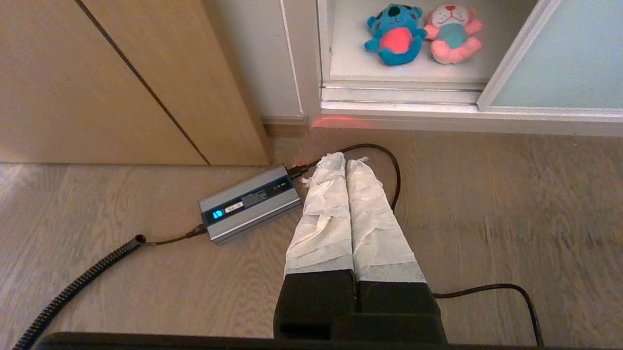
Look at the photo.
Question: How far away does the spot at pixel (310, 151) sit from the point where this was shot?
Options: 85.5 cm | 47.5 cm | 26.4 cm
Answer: 85.5 cm

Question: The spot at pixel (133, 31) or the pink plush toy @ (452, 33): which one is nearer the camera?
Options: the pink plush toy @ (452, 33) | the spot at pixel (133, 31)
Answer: the spot at pixel (133, 31)

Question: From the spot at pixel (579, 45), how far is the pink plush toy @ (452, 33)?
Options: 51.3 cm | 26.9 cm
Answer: 26.9 cm

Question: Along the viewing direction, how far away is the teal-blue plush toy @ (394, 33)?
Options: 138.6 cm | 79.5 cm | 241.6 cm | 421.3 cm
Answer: 79.5 cm

